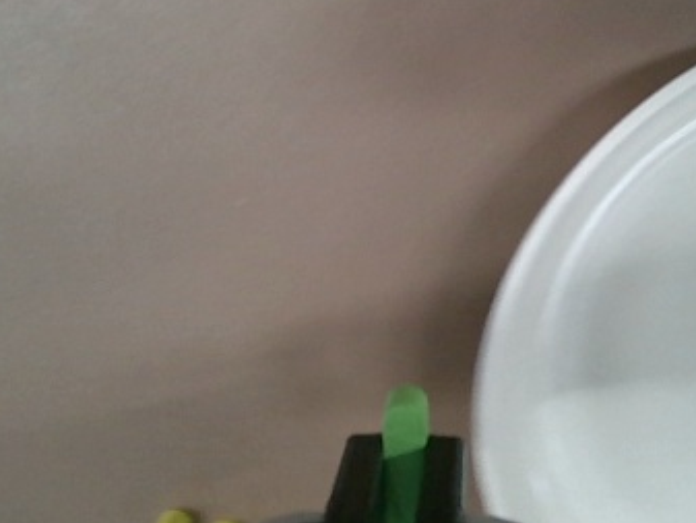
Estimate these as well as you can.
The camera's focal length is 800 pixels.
Next, the distance between the surface at column 529, row 327 and the surface at column 104, row 468. Measure in cm. Number only.
Answer: 13
Next, the distance between the surface at column 436, row 131 and the surface at column 451, row 387. Measure in cm. Number only.
Answer: 7
Next, the distance between the surface at column 682, row 149 and the surface at column 602, row 428. Measure in cm. Number only.
Answer: 8
How far back from the lens is the surface at column 602, row 428? Measure in cm. Number only.
Answer: 22
